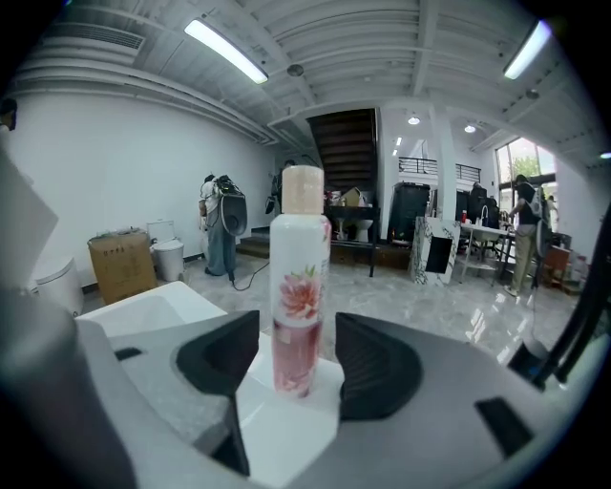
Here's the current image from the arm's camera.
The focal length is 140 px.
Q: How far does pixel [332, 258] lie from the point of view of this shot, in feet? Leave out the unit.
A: 7.5
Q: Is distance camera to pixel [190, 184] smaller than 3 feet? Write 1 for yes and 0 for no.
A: 0
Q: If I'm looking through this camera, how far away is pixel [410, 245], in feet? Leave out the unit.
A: 6.3
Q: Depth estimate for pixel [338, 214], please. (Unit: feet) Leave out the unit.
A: 5.5
